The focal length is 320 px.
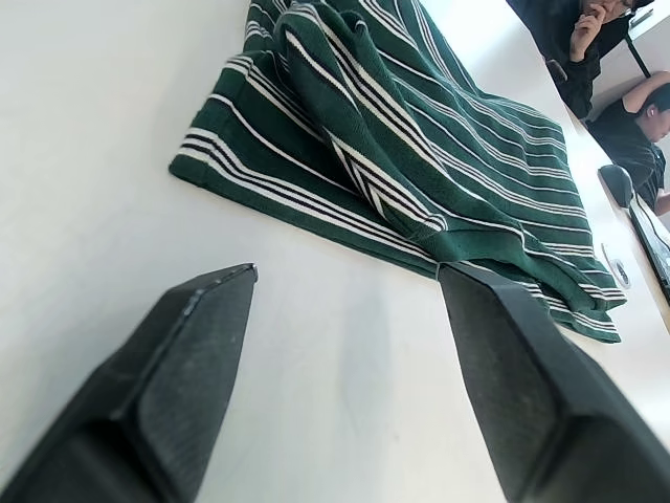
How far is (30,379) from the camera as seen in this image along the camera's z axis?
70 mm

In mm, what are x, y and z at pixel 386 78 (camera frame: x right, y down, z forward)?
(21, -85, 146)

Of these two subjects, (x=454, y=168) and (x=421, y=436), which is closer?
(x=421, y=436)

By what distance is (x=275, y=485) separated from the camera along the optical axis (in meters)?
0.089

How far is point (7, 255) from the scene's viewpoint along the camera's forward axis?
7.7 cm

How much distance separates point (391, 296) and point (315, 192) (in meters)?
0.055

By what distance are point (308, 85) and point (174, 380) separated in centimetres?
11.1

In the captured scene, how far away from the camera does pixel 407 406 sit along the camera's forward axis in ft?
0.409

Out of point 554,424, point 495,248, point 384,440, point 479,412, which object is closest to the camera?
point 554,424

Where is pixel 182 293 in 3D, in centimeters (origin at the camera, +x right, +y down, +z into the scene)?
(-3.4, 0.7, 6.9)

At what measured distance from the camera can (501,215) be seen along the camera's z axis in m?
0.185

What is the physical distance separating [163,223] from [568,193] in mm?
323

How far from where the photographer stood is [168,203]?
0.100 m

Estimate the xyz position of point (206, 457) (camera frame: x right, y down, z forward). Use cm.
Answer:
(-3.0, 4.3, 7.1)

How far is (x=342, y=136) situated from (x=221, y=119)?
46mm

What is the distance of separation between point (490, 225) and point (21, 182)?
0.654 ft

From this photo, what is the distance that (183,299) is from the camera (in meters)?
0.067

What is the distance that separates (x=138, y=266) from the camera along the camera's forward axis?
0.296 feet

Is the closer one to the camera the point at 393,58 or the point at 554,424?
the point at 554,424

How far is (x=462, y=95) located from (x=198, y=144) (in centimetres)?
21.4

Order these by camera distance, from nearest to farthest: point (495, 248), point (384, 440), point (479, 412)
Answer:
1. point (479, 412)
2. point (384, 440)
3. point (495, 248)

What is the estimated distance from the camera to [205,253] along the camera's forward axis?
0.101 metres
